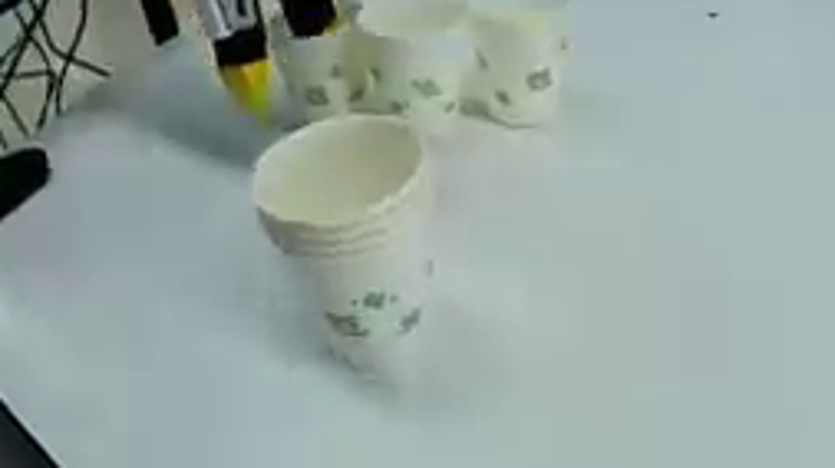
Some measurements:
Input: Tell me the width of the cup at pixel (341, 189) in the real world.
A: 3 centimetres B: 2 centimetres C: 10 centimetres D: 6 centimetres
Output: D
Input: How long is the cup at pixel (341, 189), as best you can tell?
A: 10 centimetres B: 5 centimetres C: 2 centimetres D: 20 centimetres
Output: A
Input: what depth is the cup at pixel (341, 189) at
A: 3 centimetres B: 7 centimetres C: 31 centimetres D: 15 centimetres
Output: C
